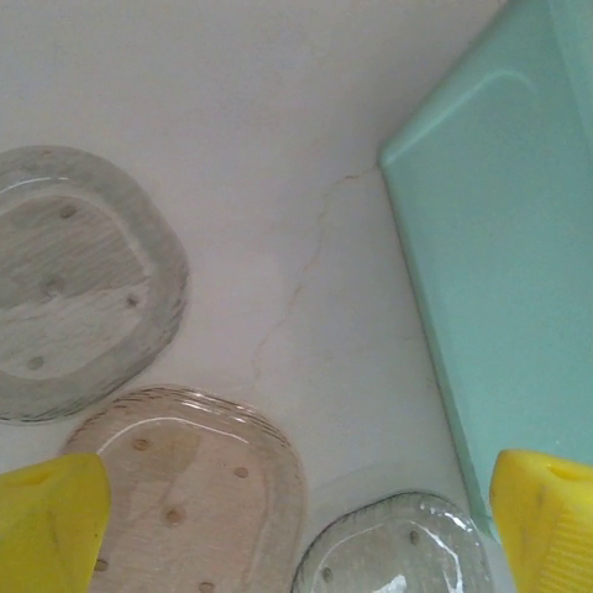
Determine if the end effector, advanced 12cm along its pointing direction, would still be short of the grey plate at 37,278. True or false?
True.
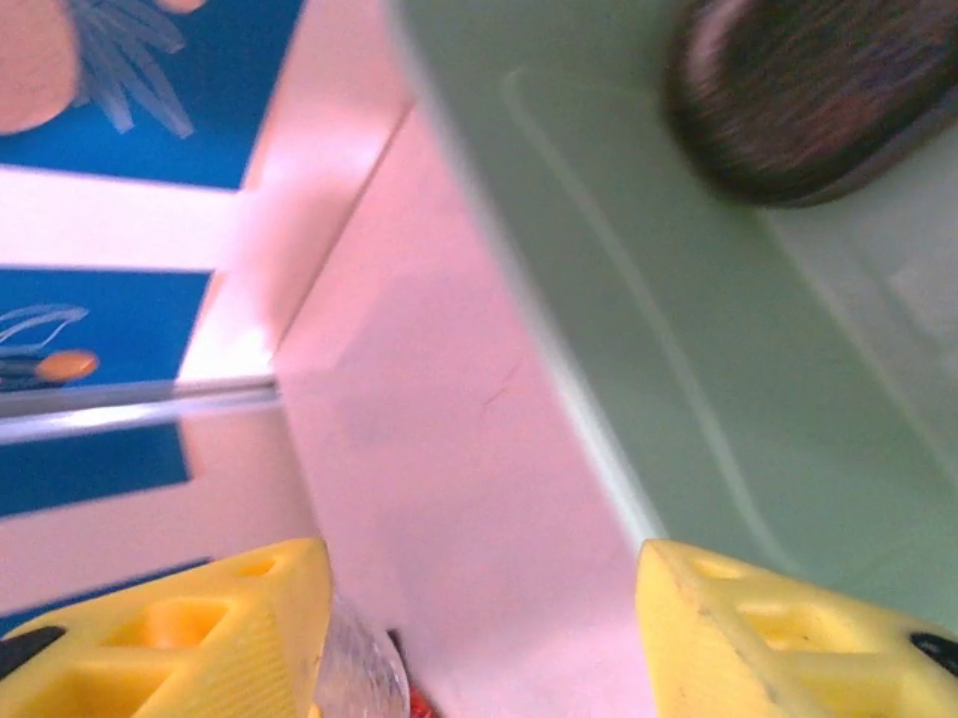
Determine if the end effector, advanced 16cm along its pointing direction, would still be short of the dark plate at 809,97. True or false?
True.
